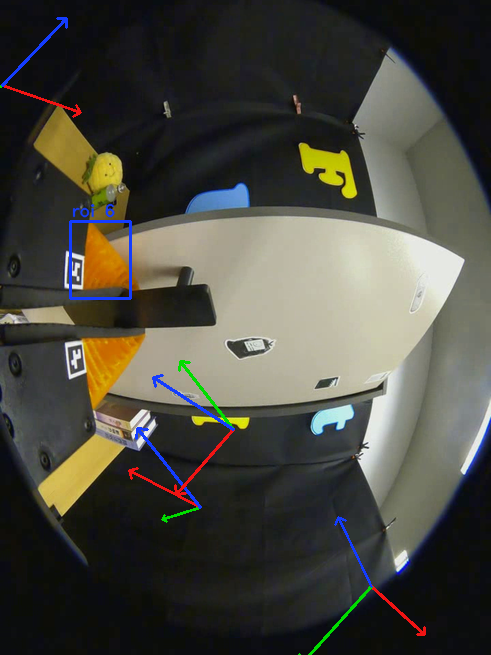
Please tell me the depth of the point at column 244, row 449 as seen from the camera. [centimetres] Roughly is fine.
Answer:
Around 94 cm.
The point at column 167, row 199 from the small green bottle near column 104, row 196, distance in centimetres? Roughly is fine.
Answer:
Around 35 cm.
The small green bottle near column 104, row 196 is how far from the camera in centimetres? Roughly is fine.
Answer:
Around 45 cm.
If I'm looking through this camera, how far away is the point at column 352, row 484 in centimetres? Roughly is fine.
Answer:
Around 75 cm.
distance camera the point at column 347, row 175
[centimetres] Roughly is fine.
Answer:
Around 77 cm.
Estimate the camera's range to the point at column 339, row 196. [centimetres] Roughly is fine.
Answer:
Around 79 cm.
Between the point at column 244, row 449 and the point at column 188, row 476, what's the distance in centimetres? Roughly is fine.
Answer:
Around 35 cm.
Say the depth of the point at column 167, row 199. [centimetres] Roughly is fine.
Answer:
Around 75 cm.
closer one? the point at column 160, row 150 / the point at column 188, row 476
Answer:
The point at column 160, row 150.
